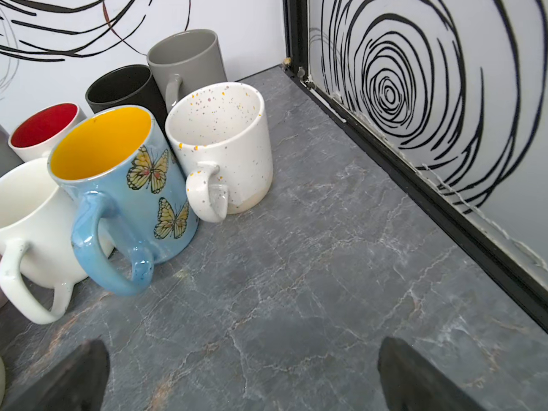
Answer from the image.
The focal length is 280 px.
<question>Would the gripper have to move left or right to meet the white speckled mug?</question>
<answer>Left</answer>
<question>How far does the hand have to reach forward to get level with the white speckled mug, in metres?</question>
<answer>Around 0.148 metres</answer>
<question>wrist view, fingers at the white speckled mug, up or down?</question>
<answer>Up</answer>
